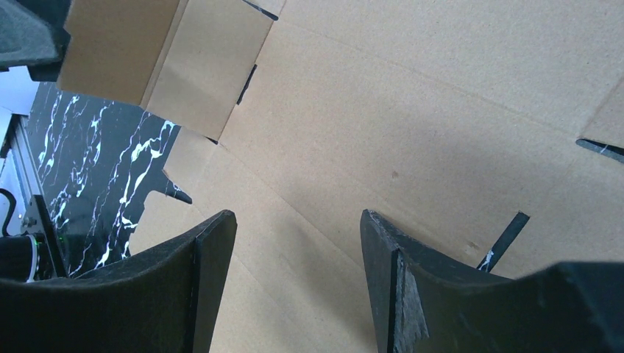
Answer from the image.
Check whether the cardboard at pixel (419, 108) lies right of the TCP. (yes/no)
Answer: Yes.
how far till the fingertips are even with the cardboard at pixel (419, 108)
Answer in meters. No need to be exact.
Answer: 0.04 m.
